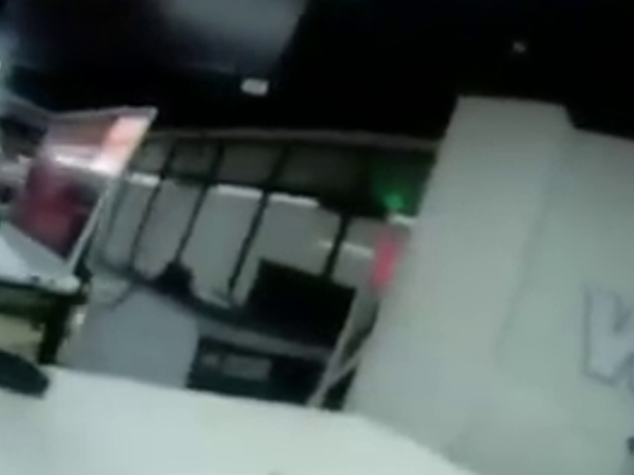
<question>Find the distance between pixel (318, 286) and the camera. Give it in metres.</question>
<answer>3.16 m</answer>
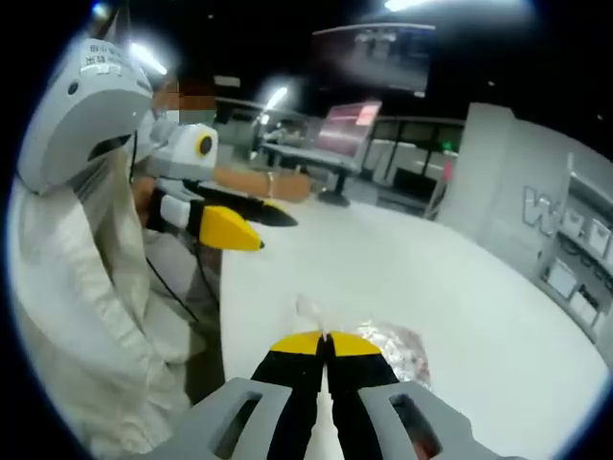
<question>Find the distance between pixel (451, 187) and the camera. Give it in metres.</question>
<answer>2.35 m</answer>
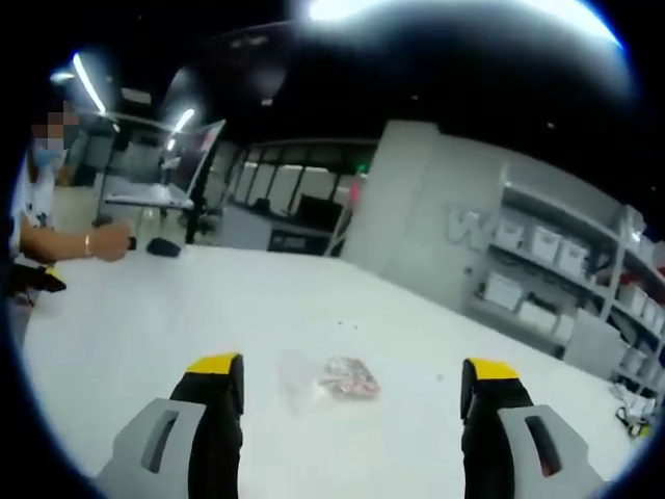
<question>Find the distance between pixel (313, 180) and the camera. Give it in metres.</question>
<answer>3.79 m</answer>
